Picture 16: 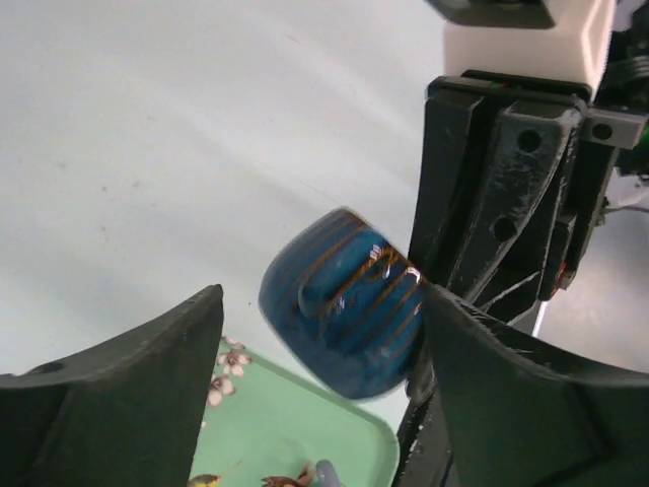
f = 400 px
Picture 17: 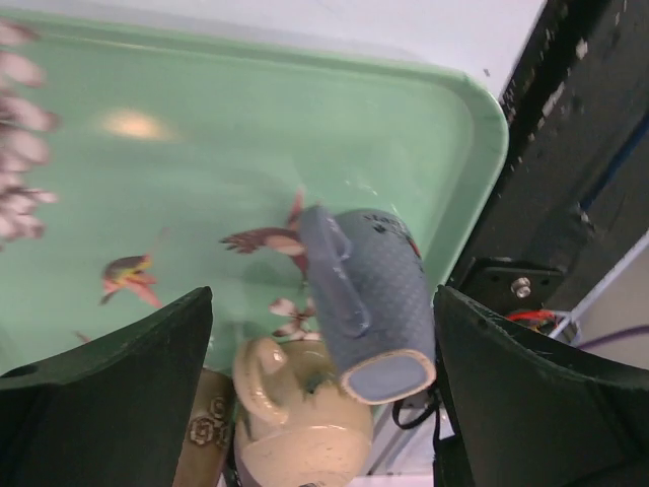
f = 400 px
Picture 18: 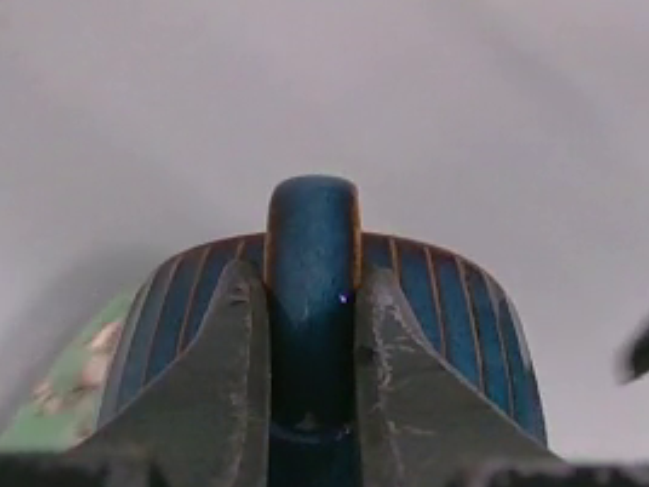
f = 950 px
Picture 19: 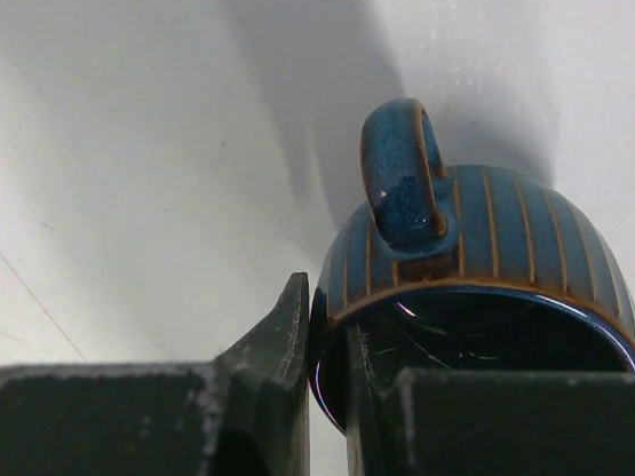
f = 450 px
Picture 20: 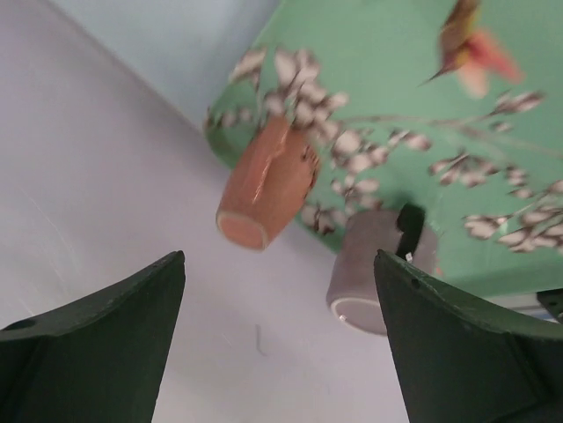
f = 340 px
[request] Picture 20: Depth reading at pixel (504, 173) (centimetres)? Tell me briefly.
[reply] Looks like 23.8 cm.
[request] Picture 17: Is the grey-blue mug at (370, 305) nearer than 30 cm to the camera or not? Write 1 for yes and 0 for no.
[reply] 1
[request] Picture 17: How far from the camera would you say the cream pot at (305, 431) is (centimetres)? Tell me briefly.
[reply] It's 25.2 cm away.
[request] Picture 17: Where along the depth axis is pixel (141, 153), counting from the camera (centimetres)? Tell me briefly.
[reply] I'd estimate 19.3 cm.
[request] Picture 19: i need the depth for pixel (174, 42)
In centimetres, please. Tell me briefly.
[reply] I'd estimate 13.2 cm.
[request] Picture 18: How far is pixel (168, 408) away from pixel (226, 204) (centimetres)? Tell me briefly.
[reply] Around 35.4 cm, point to point.
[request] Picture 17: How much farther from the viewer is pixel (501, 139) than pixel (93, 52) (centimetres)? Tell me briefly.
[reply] By about 2.7 cm.
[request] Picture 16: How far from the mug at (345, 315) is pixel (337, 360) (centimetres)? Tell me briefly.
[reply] 2.0 cm or so.
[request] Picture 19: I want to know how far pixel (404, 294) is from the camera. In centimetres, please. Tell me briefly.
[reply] 9.4 cm, roughly.
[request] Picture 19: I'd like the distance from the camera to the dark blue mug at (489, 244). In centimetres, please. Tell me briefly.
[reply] It's about 9.3 cm away.
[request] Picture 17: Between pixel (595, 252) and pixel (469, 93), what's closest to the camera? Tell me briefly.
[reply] That would be pixel (469, 93).
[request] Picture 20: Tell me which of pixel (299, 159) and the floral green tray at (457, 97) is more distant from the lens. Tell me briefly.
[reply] Pixel (299, 159) is further away.
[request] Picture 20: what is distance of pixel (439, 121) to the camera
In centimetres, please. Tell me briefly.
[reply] Approximately 22.7 cm.
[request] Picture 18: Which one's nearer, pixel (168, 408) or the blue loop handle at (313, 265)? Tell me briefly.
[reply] pixel (168, 408)
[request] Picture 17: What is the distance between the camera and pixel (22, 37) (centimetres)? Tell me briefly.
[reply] Estimated at 15.6 cm.
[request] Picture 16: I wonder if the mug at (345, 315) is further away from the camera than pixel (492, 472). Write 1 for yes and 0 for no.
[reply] 1
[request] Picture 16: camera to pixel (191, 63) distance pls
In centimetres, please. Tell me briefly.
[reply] Its depth is about 51.3 cm.
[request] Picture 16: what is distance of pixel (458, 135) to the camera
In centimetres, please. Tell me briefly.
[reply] Roughly 15.2 cm.
